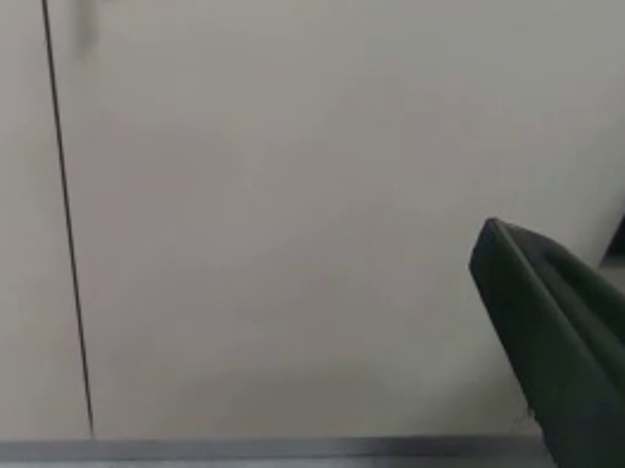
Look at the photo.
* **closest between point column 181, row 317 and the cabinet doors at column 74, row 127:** the cabinet doors at column 74, row 127
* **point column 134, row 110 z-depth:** 0.469 metres
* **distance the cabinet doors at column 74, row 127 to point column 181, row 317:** 0.187 metres
